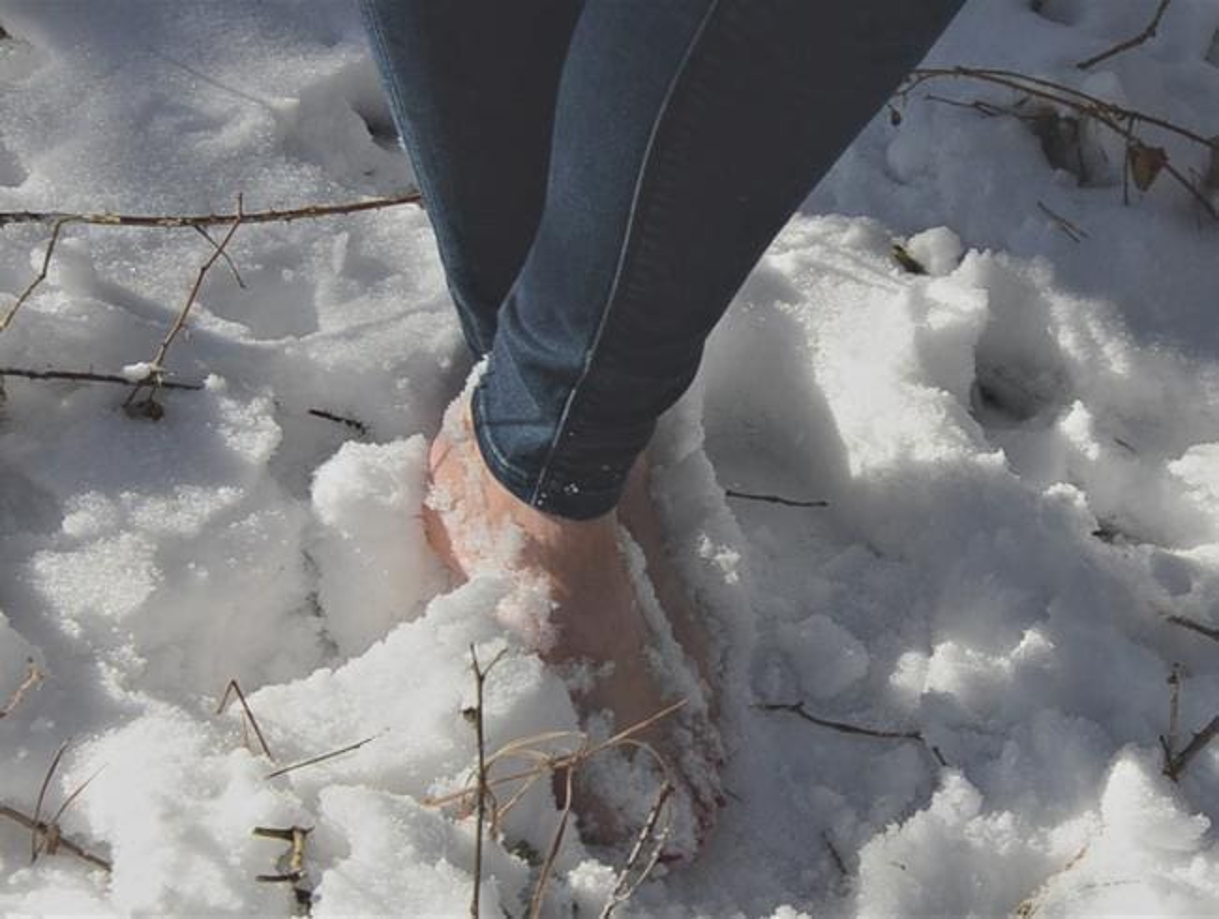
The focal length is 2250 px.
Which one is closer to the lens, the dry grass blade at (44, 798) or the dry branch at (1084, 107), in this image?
dry grass blade
